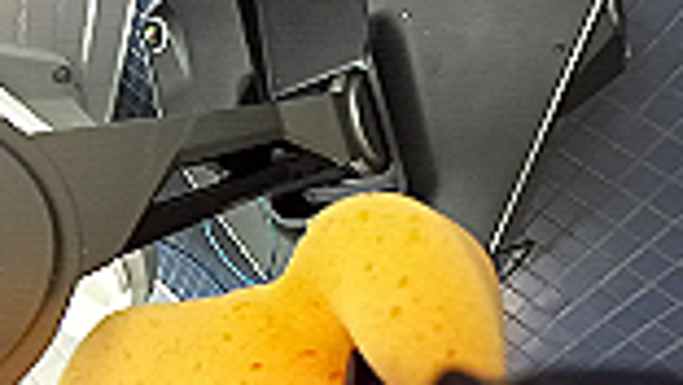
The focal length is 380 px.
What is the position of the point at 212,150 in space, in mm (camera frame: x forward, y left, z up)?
(271, 92, 30)

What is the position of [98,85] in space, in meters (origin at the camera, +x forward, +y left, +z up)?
(1.055, 0.686, 0.303)

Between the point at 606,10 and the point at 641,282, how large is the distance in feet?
1.825

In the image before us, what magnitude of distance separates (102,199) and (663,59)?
758 mm

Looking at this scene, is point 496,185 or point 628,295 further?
point 628,295

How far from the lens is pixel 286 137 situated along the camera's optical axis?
336mm

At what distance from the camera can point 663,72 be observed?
1.953ft

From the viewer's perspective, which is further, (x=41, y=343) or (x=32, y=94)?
(x=32, y=94)

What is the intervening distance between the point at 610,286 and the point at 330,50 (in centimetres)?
66.7

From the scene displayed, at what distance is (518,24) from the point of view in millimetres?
388

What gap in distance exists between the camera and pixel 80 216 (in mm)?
185

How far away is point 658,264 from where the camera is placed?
0.680 metres

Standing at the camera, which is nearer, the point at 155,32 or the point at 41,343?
the point at 41,343

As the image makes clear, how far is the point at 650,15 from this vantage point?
580mm

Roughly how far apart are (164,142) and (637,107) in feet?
2.329

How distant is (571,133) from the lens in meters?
0.671

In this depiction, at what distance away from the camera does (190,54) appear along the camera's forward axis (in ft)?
2.010
